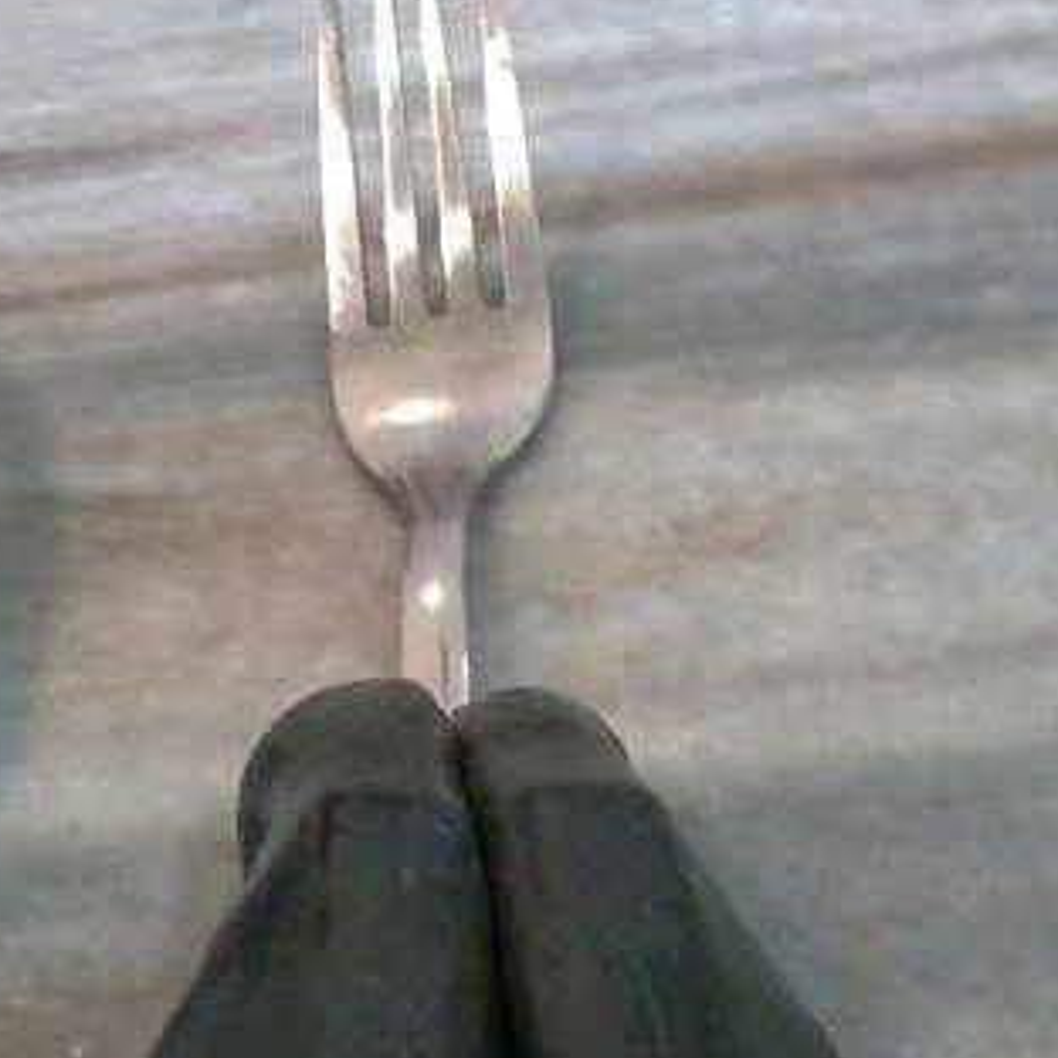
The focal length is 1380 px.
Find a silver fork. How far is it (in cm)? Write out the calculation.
Position in the image: (442, 374)
Endpoints: (331, 319), (548, 307)
Size in pixels = √((548 - 331)² + (319 - 307)²) = 217 px
Physical size ≈ 2.3 cm
Depth = focal length × physical size / size in pixels = 1380 × 2.3 / 217 = 14.6 cm
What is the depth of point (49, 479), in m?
0.14
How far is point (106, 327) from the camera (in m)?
0.16
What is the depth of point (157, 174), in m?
0.18
